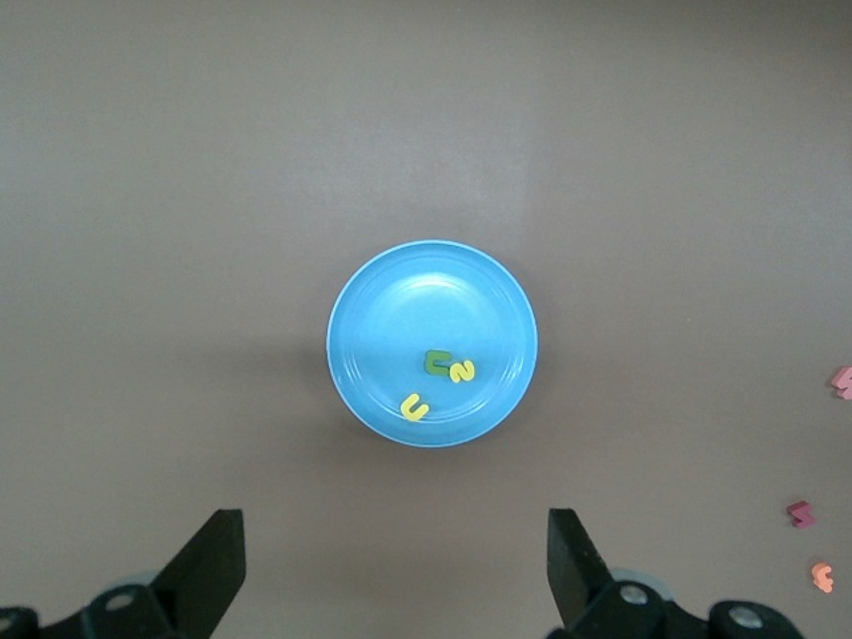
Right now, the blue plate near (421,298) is thirty-five centimetres from the gripper tips.
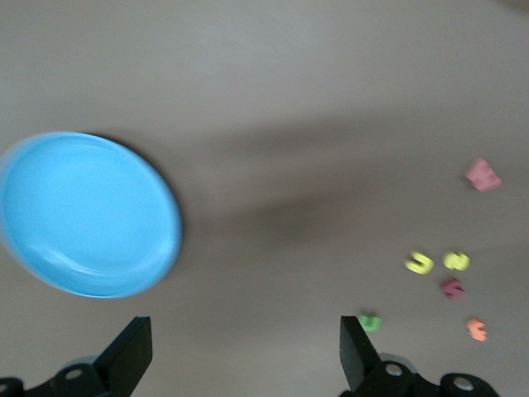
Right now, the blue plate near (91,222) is twenty-nine centimetres from the gripper tips.
